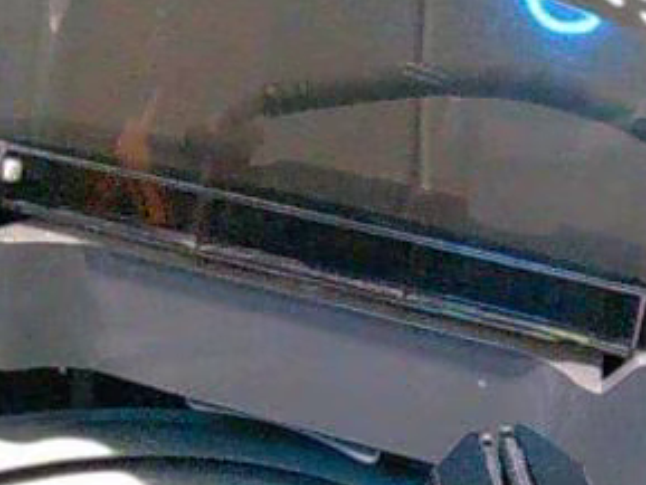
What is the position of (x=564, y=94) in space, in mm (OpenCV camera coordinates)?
(98, -60, 365)

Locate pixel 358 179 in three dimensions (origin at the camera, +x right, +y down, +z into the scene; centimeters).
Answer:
(1.6, -2.7, 40.1)

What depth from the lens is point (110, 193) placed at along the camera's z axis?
429 mm

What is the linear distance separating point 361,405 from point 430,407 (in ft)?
0.102

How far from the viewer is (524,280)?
370 mm

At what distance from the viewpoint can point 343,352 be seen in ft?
1.264

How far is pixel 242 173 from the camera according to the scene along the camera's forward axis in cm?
42.0

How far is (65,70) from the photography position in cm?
44.0

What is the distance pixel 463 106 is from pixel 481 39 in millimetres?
28

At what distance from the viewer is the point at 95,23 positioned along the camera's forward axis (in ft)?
1.412

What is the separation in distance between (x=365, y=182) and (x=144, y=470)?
0.194 meters

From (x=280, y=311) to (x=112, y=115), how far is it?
0.415 feet

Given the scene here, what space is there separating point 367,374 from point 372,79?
126mm

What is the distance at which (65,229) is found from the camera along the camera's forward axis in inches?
17.04

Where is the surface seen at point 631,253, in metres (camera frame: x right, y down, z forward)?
(0.127, 0.004, 0.363)

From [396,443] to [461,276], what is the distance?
0.078 metres

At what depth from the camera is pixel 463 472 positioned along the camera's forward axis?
8.9 centimetres

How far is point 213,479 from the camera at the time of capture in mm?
471
